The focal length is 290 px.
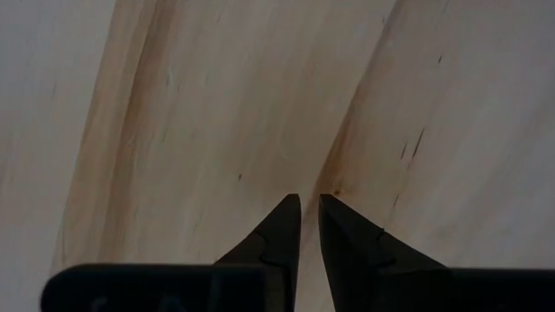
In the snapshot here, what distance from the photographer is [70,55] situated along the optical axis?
109 millimetres

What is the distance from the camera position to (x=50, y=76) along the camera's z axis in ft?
0.36

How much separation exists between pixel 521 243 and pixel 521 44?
8.4 cm

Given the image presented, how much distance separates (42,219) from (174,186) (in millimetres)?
58

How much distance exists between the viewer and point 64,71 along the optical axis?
0.362ft

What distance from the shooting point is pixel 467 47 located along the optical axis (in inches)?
4.21

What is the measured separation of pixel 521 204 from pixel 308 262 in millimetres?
94

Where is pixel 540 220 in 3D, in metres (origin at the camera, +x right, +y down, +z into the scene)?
(0.113, 0.028, 0.121)

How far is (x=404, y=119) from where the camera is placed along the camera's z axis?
0.11m

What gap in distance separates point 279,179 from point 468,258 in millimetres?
91

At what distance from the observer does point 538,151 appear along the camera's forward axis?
0.12 m

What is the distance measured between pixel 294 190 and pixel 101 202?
8.0 centimetres

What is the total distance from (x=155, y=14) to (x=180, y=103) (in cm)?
3.2

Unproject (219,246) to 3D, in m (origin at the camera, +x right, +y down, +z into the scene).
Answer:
(-0.025, 0.039, 0.124)

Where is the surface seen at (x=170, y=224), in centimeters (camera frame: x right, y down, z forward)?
(-4.5, 2.9, 12.3)

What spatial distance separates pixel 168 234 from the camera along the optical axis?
4.86 inches

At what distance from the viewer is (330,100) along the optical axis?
0.11 m

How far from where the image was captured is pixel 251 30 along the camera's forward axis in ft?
0.35
